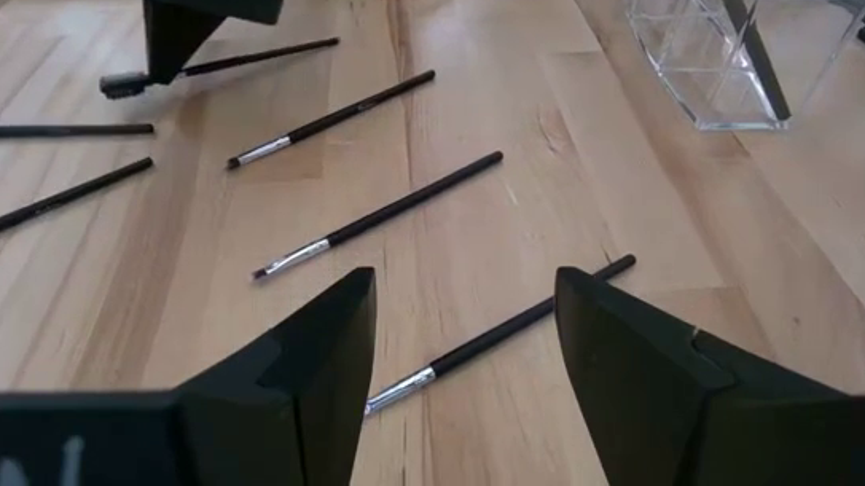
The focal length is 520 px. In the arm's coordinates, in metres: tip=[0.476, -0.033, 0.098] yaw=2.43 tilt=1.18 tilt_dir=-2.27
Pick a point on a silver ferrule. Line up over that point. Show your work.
Silver ferrule: at (422, 376)
Spot straight below the gripper: (462, 469)
Offset right in the image ~ -0.013 m
Offset up in the image ~ 0.031 m
Image right, in the arm's axes = (cos(yaw), sin(yaw)) = (cos(2.43), sin(2.43)) = (-0.757, 0.653)
Image up, in the arm's axes = (-sin(yaw), cos(yaw)) = (-0.653, -0.757)
Move = offset right * image right + offset up * image up = -0.013 * (-0.757, 0.653) + 0.031 * (-0.653, -0.757) = (-0.010, -0.032) m
New position = tip + move = (0.476, -0.033) + (-0.010, -0.032) = (0.466, -0.065) m
Distance to move = sqrt((-0.010)**2 + (-0.032)**2) = 0.034 m
Already lined up (within 0.02 m)? 0.034 >= 0.02, so no
